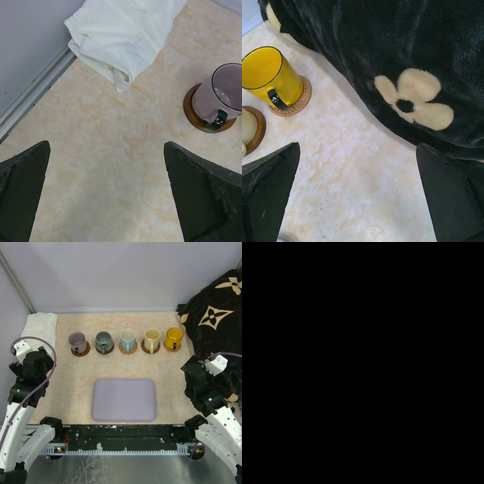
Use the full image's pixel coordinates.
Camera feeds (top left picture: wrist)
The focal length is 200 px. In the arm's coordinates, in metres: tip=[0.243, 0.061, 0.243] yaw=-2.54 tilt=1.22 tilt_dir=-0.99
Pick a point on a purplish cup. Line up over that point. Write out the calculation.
Purplish cup: pixel (229, 93)
Going straight down, the gripper lands at: (101, 173)
Offset right in the image ≈ 0.253 m
Offset up in the image ≈ 0.151 m
Image right, in the arm's axes = (cos(yaw), sin(yaw)) = (cos(-2.54), sin(-2.54)) = (-0.824, -0.566)
Image up, in the arm's axes = (-sin(yaw), cos(yaw)) = (0.566, -0.824)
Move = offset right × image right + offset up × image up = 0.253 × (-0.824, -0.566) + 0.151 × (0.566, -0.824) = (-0.123, -0.268) m
Goal = tip + move = (0.243, 0.061) + (-0.123, -0.268) = (0.120, -0.207) m
Distance to move = √((-0.123)² + (-0.268)²) = 0.295 m
Lined up already (within 0.02 m)? 0.295 ≥ 0.02, so no
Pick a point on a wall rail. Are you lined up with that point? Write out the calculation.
Wall rail: pixel (17, 108)
Going straight down, the gripper lands at: (101, 173)
Offset right in the image ≈ -0.178 m
Offset up in the image ≈ 0.132 m
Image right, in the arm's axes = (cos(yaw), sin(yaw)) = (cos(-2.54), sin(-2.54)) = (-0.824, -0.566)
Image up, in the arm's axes = (-sin(yaw), cos(yaw)) = (0.566, -0.824)
Move = offset right × image right + offset up × image up = -0.178 × (-0.824, -0.566) + 0.132 × (0.566, -0.824) = (0.221, -0.008) m
Goal = tip + move = (0.243, 0.061) + (0.221, -0.008) = (0.464, 0.053) m
Distance to move = √(0.221² + (-0.008)²) = 0.221 m
Lined up (within 0.02 m)? 0.221 ≥ 0.02, so no
